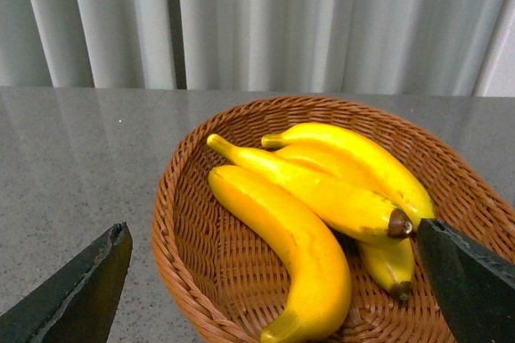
So how far away from us is the banana at column 310, row 252 in this picture, in meters? Roughly is fine.
=> I'd estimate 0.24 m.
So how far away from us is the brown wicker basket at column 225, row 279 in this picture, in meters? Roughly is fine.
=> I'd estimate 0.27 m.
What planar move lines the claw up with the banana at column 310, row 252, no forward motion, in meters? Roughly is fine.
=> Move 0.04 m to the right and 0.11 m down.
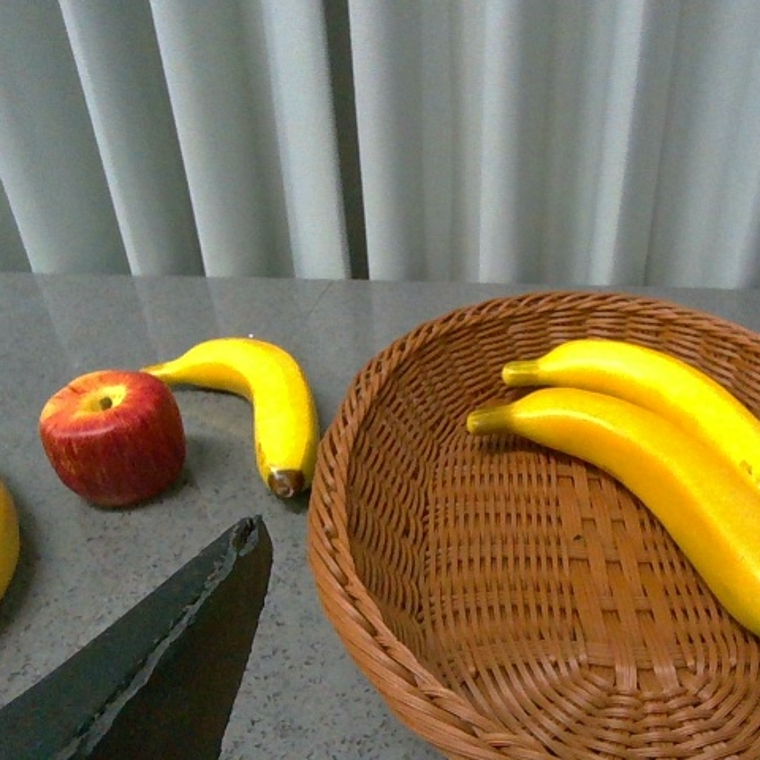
So how far away from us is the brown wicker basket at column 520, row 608 in this picture, in meters? Roughly is fine.
=> I'd estimate 0.27 m.
So how far away from us is the banana at column 249, row 368 in this picture, in meters? Roughly is fine.
=> I'd estimate 0.41 m.
What planar move lines the claw up with the brown wicker basket, no forward motion, in meters? Roughly is fine.
=> Move 0.02 m to the right and 0.15 m down.
